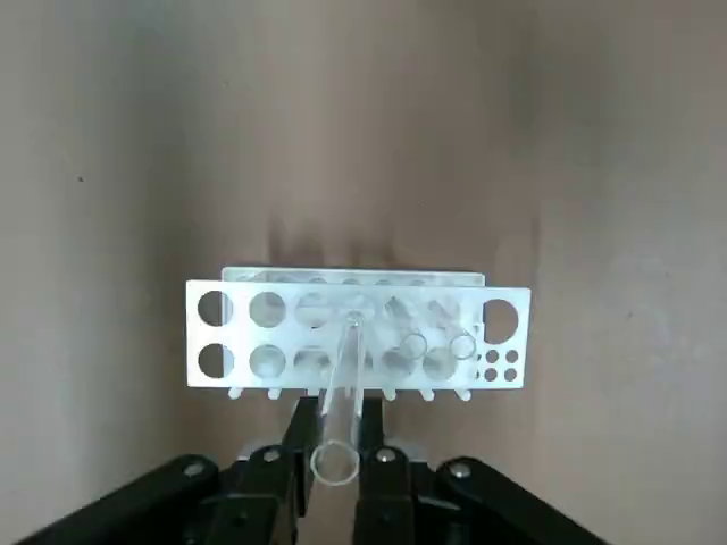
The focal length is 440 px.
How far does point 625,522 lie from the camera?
0.424 meters

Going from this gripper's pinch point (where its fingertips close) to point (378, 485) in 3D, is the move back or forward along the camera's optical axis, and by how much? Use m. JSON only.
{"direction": "back", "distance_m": 0.059}

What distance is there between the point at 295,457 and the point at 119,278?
1.024ft

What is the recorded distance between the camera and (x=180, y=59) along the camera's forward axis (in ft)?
1.128

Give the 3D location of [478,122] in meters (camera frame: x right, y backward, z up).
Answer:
(0.094, -0.366, 0.131)

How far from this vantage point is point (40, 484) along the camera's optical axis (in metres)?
0.379

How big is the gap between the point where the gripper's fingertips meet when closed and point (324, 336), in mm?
128

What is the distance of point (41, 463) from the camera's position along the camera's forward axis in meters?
0.377

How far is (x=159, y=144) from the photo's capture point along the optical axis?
35.1 cm

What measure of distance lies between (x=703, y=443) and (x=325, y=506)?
14.36 inches

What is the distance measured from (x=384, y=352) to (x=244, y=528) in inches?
8.37

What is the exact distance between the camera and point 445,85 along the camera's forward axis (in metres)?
0.360

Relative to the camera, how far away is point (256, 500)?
3.47 inches

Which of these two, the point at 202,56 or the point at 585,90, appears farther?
the point at 585,90

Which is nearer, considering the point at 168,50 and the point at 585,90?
the point at 168,50

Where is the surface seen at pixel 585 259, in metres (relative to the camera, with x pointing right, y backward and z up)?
(0.194, -0.387, 0.017)

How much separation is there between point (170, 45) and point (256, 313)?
23.0cm

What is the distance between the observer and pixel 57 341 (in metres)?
0.365

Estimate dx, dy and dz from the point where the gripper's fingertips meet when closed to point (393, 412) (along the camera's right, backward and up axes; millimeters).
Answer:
(33, -237, -69)

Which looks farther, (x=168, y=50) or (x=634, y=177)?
(x=634, y=177)

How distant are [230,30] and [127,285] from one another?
8.73 inches

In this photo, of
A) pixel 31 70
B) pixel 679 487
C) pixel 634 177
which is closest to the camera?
pixel 31 70

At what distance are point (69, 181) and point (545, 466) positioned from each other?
19.01 inches

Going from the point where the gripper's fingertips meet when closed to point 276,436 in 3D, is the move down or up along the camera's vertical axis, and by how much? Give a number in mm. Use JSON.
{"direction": "down", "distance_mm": 89}

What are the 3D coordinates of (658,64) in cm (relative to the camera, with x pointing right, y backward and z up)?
(24.7, -36.9, 18.2)

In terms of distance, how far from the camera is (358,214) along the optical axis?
36.9cm

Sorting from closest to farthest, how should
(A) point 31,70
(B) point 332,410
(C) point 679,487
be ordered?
(B) point 332,410, (A) point 31,70, (C) point 679,487
